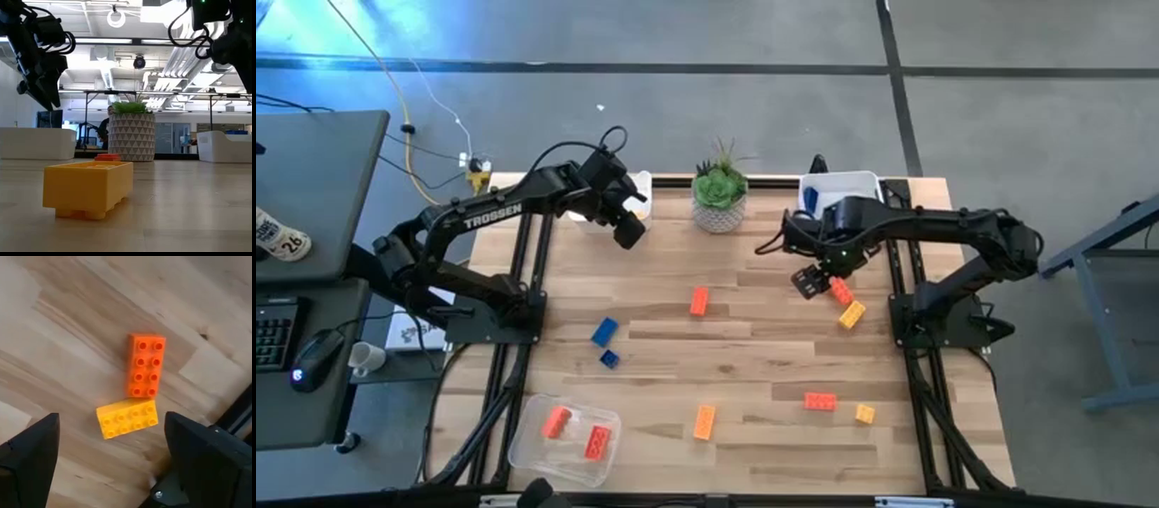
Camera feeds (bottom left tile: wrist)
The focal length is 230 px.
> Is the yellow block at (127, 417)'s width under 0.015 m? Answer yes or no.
no
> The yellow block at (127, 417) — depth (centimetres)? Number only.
24.8
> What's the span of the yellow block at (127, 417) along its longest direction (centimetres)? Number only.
6.4
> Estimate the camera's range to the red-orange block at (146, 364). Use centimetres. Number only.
22.9
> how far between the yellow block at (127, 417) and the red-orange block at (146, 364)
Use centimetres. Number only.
6.2
